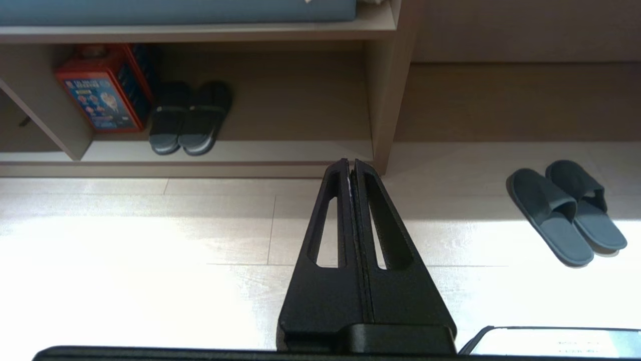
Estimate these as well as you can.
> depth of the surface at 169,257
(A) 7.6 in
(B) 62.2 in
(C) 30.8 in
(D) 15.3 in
C
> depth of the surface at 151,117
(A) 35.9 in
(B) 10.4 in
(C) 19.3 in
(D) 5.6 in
A
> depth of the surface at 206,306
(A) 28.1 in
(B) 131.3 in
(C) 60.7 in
A
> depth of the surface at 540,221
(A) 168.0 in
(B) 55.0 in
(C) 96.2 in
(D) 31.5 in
D
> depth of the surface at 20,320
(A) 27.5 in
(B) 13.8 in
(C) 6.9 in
A
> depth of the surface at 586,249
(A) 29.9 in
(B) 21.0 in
A
